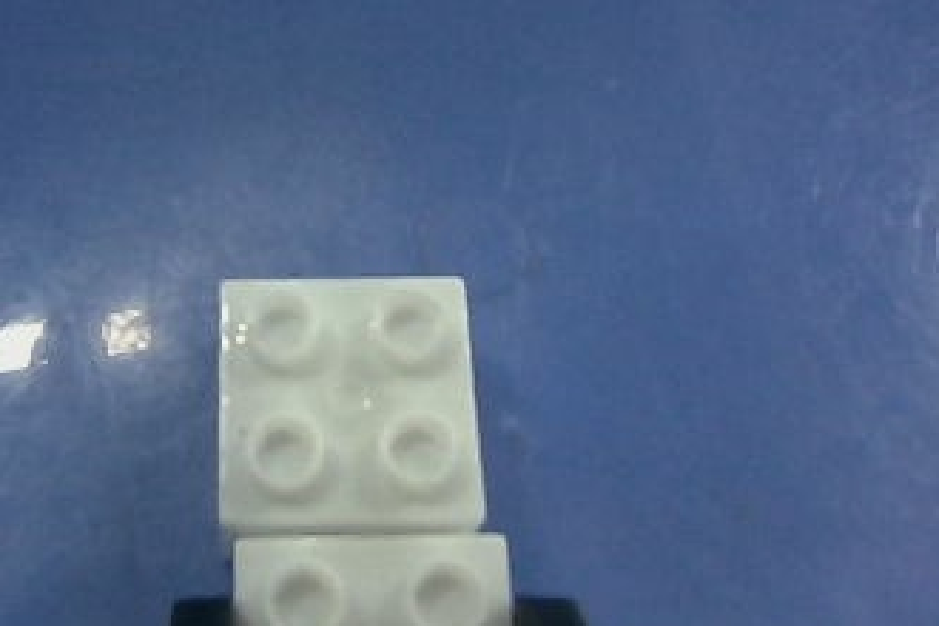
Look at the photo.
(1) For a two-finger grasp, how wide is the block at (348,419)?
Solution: My estimate is 0.031 m.
